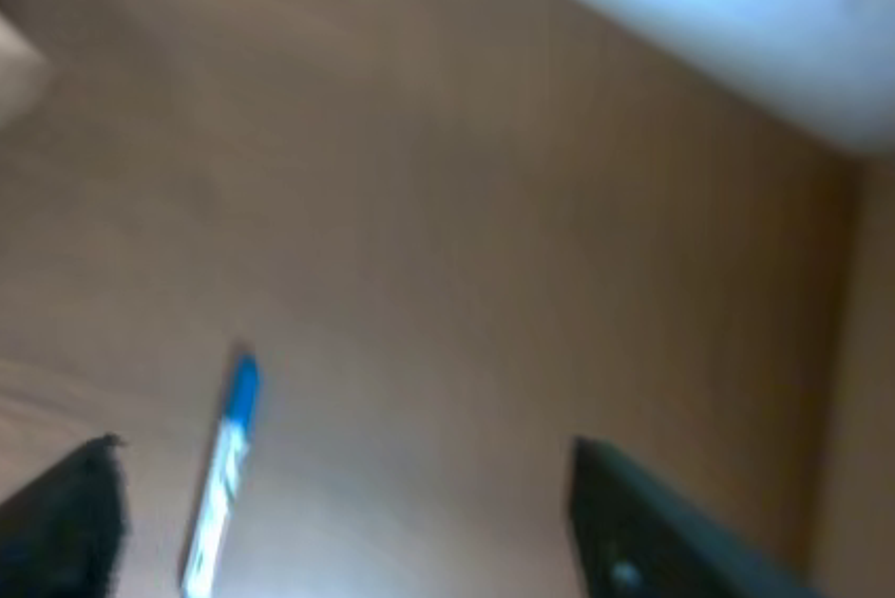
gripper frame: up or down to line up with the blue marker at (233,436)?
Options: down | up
down

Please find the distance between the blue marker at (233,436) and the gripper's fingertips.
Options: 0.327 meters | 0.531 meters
0.327 meters

